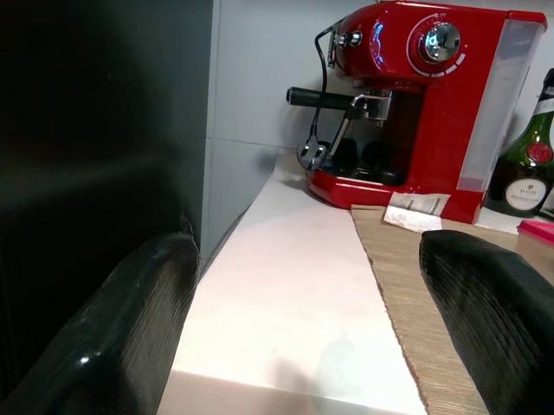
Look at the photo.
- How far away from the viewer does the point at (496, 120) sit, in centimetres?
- 45.6 cm.
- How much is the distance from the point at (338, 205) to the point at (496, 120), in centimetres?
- 23.4 cm.
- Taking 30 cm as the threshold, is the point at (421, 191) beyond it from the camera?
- Yep.
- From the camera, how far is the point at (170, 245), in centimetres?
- 8.4 cm.
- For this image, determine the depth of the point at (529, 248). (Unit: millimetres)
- 252 mm.
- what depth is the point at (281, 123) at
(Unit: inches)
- 27.1 in.
